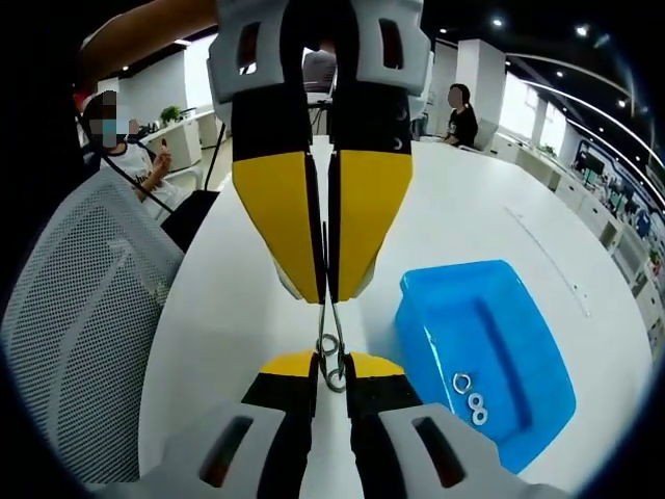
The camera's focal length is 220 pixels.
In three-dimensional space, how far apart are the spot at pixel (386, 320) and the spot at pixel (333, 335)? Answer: 4.8 cm
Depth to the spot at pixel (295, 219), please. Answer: 6.0 cm
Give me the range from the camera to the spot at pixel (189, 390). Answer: 12.1 cm
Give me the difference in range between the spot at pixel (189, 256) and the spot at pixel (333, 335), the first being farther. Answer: 5.9 cm
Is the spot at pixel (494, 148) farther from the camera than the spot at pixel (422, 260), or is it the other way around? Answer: the spot at pixel (494, 148)
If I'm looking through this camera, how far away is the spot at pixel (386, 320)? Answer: 18.2 cm
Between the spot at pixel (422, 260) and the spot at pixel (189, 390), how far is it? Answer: 26.4 cm
